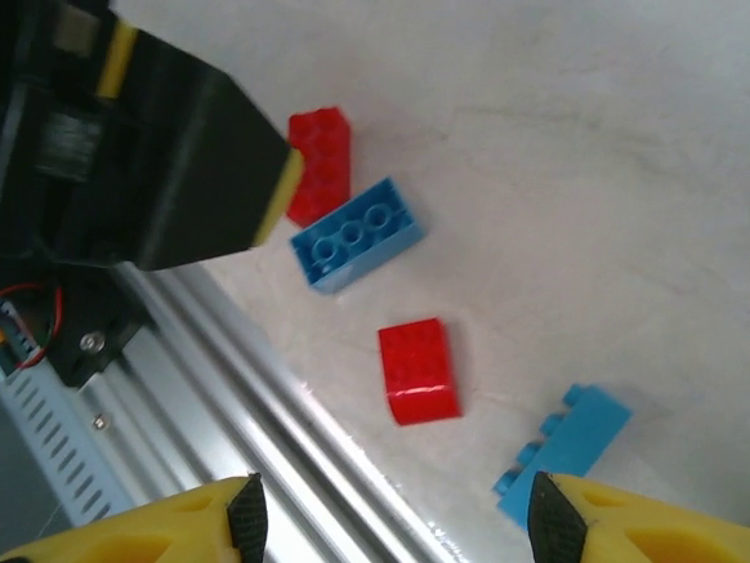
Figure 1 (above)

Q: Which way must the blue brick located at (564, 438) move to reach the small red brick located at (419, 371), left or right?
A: Left
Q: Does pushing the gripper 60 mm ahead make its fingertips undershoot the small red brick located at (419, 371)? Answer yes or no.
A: Yes
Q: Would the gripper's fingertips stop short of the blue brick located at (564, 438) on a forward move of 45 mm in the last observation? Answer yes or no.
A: Yes
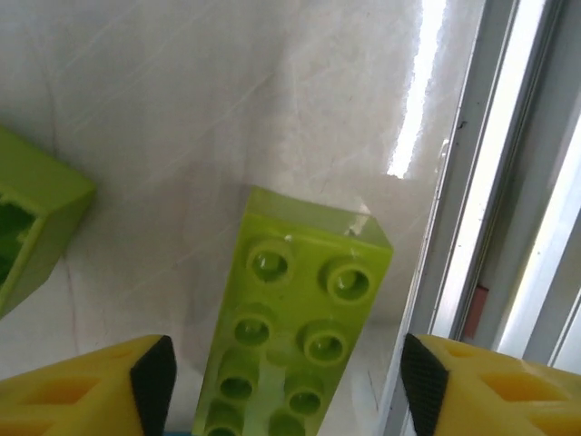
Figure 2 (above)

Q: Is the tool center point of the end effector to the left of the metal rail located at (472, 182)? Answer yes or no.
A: Yes
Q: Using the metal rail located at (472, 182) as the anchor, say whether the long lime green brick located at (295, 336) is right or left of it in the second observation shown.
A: Left
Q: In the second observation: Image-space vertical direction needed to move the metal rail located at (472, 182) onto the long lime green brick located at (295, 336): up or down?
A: Down
